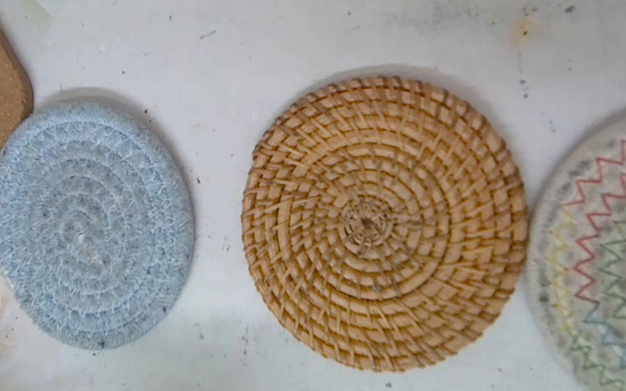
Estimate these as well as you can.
Q: What distance separates the surface at <568, 316> from the camera?
A: 189 mm
Q: What distance separates the rattan coaster @ <383, 223> from the camera?
A: 196 mm
Q: What distance separates the surface at <246, 234> from the camera?
A: 203 mm
